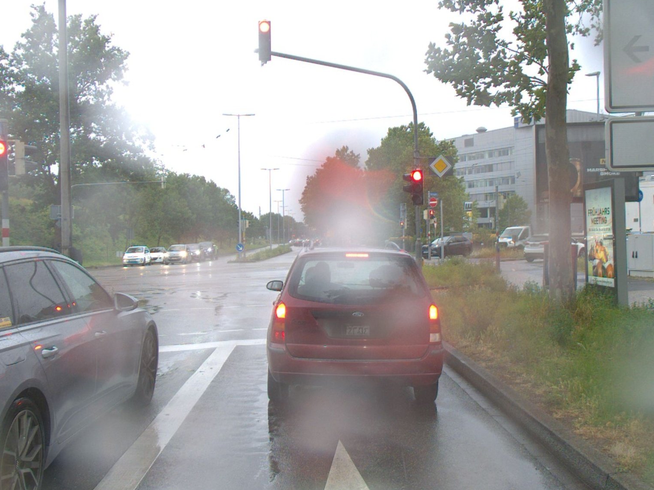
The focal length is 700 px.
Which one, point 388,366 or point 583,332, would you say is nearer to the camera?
point 388,366

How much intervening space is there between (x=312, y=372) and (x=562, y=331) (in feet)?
12.9

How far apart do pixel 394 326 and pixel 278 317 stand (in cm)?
102

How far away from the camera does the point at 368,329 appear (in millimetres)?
6078

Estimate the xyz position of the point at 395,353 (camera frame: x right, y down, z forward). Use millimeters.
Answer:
(593, 897, 6061)

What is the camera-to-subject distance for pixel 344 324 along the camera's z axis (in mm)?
6047

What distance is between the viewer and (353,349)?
6.05m

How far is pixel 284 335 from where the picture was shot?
618 centimetres

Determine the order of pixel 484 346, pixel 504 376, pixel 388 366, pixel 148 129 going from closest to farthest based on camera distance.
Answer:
1. pixel 388 366
2. pixel 504 376
3. pixel 484 346
4. pixel 148 129

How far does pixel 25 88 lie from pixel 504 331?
63.9 m

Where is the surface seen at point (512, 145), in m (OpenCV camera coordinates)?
(1.90, -0.97, 7.15)

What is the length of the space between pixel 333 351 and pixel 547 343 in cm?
332

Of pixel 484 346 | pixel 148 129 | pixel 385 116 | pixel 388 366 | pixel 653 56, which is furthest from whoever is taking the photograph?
pixel 148 129

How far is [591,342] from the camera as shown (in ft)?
27.5

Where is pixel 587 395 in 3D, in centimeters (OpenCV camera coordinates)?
(262, 144, 699)

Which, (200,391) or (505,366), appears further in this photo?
(505,366)

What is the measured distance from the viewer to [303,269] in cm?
616

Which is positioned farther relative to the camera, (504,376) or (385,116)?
(385,116)

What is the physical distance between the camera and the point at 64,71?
1486cm

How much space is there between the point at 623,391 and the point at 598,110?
262 centimetres

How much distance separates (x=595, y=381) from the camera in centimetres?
629

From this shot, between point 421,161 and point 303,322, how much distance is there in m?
11.3

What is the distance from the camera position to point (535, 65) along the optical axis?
6980 mm
